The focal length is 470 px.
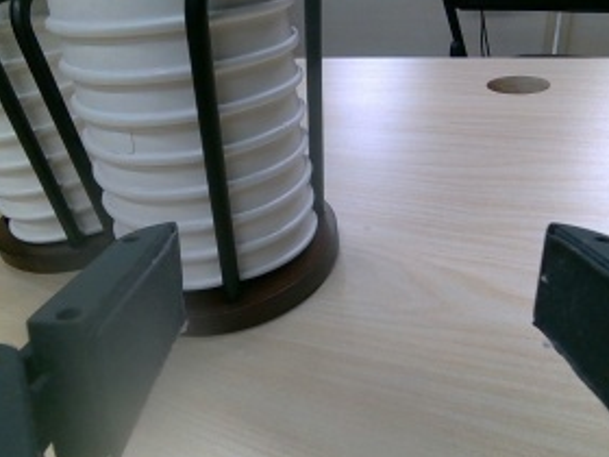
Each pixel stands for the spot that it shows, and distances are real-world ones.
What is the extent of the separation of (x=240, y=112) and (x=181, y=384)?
9.8 centimetres

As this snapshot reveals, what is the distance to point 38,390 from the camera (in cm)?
6.6

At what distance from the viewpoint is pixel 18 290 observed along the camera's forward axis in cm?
23.4

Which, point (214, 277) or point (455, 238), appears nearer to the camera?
point (214, 277)

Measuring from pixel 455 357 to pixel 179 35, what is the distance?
138 millimetres

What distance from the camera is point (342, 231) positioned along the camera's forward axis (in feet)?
0.79

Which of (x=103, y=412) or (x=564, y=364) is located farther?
(x=564, y=364)

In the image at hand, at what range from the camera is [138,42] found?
140mm

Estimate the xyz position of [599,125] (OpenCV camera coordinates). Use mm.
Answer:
(195, -68, 304)

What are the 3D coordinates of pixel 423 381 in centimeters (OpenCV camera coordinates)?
(4.0, 5.1, 15.8)

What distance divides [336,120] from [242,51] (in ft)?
0.74

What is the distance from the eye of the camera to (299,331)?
185mm

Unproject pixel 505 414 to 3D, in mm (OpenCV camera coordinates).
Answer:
(62, 57, 144)

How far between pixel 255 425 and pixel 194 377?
0.03 meters

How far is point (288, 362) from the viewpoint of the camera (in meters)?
0.17

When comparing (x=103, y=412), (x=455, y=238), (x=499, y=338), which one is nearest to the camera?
(x=103, y=412)

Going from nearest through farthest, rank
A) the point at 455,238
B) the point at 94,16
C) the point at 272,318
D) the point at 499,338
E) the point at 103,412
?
the point at 103,412 → the point at 94,16 → the point at 499,338 → the point at 272,318 → the point at 455,238

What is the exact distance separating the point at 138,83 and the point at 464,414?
0.14 metres

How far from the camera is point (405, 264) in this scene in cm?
21.1

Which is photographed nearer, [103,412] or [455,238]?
[103,412]

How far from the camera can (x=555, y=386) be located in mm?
149

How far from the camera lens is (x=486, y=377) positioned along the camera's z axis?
0.15m
